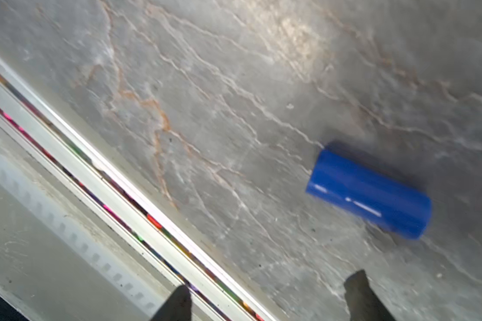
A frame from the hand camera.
the blue pen cap measured width: 1.3cm
